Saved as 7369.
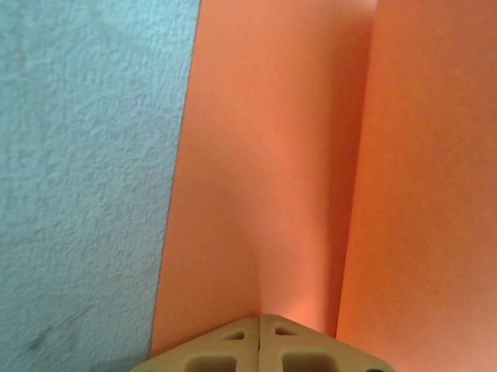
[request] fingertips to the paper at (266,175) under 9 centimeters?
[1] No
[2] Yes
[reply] 2
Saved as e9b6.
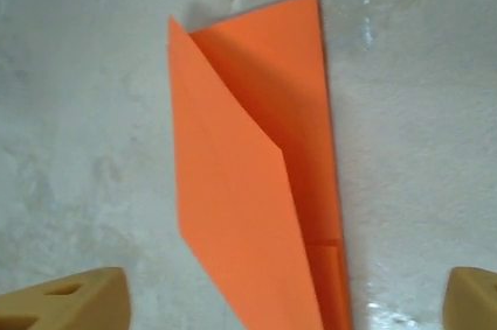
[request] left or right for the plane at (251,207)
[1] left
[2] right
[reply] 1
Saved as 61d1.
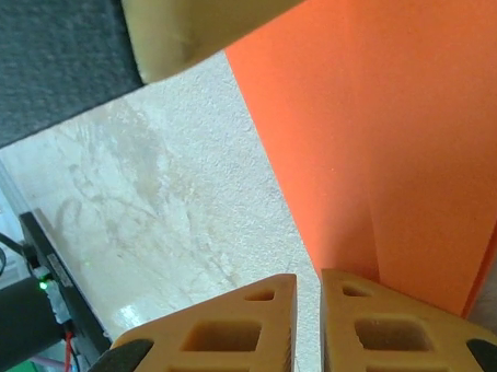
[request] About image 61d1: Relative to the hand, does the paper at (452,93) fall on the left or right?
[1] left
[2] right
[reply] 2
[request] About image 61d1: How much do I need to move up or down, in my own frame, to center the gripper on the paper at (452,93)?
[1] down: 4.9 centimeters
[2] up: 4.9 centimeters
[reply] 2
